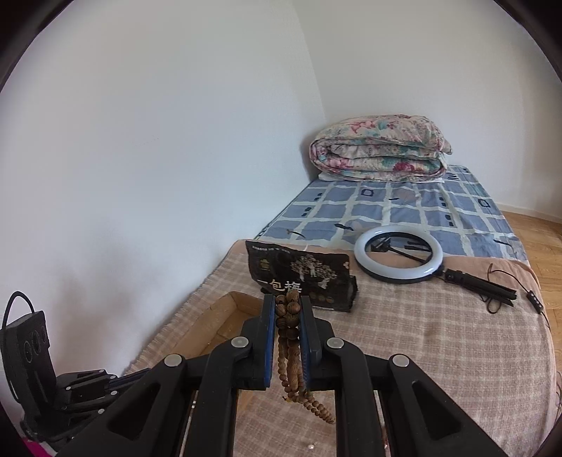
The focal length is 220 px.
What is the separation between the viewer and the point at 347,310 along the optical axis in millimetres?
420

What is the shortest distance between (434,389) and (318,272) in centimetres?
36.6

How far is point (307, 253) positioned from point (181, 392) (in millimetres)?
351

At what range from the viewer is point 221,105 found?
58.7 cm

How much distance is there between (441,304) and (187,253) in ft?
2.146

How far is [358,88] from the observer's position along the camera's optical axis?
110.2 cm

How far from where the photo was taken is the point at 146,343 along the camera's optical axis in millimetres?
450

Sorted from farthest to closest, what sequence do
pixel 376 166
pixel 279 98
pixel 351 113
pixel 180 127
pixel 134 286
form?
pixel 351 113 → pixel 376 166 → pixel 279 98 → pixel 180 127 → pixel 134 286

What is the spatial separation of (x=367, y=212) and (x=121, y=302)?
841mm

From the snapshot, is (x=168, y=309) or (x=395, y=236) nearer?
(x=168, y=309)

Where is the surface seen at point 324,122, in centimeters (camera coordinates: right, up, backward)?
(29.1, 84.9, -132.5)

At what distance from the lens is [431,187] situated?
0.837m

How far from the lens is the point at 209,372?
5.8cm

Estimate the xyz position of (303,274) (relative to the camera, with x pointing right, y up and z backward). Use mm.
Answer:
(42, -61, -433)

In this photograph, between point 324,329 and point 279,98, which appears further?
point 279,98

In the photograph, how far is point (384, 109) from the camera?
1114 mm

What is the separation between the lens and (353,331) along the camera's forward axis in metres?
0.383

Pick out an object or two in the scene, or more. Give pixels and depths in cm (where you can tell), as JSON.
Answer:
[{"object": "black folded stand", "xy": [479, 284]}, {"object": "pink-beige plaid blanket", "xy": [439, 338], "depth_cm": 30.2}, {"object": "blue-and-white checked sheet", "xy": [404, 207], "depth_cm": 74.6}]
